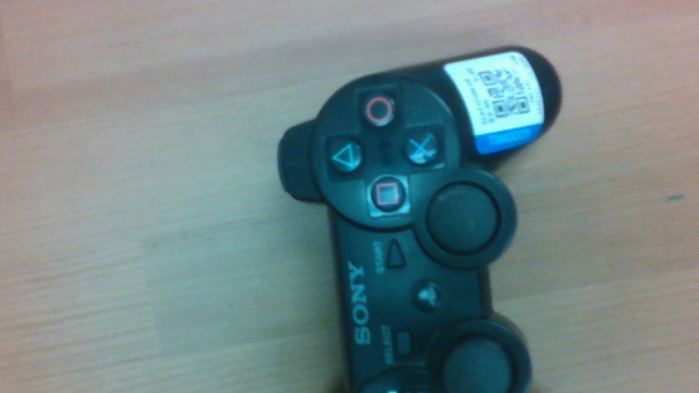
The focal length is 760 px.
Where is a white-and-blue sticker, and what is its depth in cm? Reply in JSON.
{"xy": [504, 101], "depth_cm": 23.7}
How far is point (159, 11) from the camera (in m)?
0.27
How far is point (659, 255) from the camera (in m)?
0.27
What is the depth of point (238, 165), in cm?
27.1
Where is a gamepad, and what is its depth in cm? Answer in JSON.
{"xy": [428, 297], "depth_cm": 23.2}
